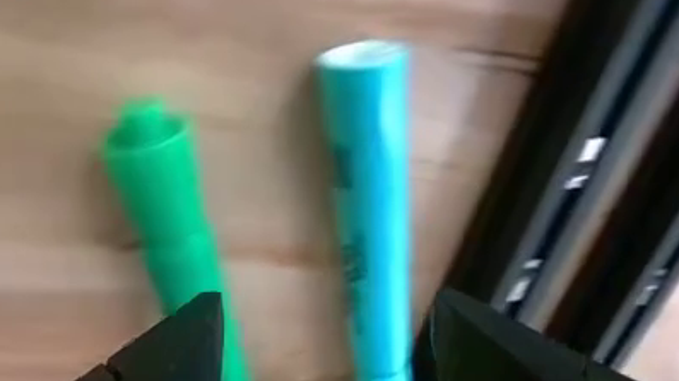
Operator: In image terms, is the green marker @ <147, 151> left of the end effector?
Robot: Yep.
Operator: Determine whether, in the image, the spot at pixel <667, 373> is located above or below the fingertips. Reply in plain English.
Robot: The spot at pixel <667, 373> appears below the fingertips in the image.
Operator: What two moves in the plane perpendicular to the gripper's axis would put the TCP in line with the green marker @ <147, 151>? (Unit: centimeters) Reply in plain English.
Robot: In the tool frame, pointing the fingers straight at the green marker @ <147, 151> calls for a shift of 3.6 cm left and 3.0 cm up.
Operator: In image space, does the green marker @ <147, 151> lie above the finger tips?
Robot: Yep.
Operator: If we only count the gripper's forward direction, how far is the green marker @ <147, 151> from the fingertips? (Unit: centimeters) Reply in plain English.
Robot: The fingertips would draw level with the green marker @ <147, 151> after a forward move of 1.0 cm.
